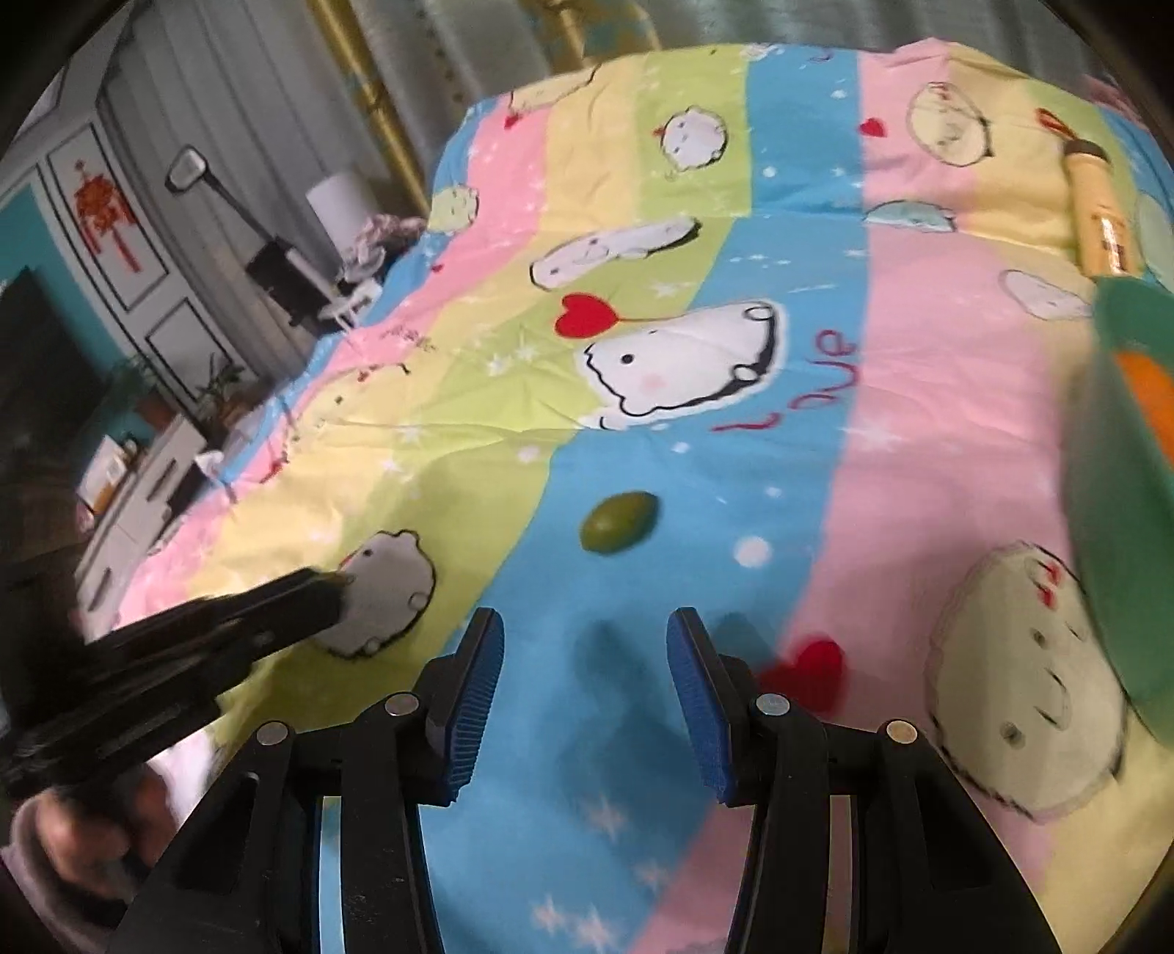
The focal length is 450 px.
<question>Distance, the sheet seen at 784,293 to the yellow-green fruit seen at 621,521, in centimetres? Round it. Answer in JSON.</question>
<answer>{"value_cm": 18}</answer>
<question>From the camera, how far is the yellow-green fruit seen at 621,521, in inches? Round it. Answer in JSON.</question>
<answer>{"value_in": 7}</answer>
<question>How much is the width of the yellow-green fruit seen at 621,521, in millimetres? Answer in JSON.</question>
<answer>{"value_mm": 20}</answer>
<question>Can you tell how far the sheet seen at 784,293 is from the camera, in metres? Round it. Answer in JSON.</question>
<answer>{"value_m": 0.24}</answer>
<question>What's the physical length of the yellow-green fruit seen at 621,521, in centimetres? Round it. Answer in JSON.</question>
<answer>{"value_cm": 3}</answer>
